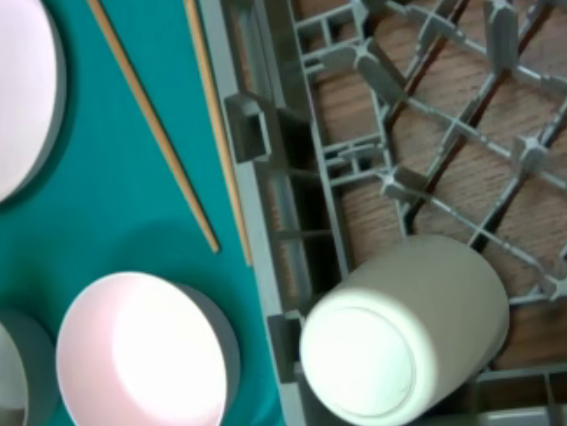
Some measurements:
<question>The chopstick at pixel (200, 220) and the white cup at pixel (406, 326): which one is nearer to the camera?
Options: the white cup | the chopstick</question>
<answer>the white cup</answer>
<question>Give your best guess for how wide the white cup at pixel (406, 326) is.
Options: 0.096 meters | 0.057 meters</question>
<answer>0.057 meters</answer>
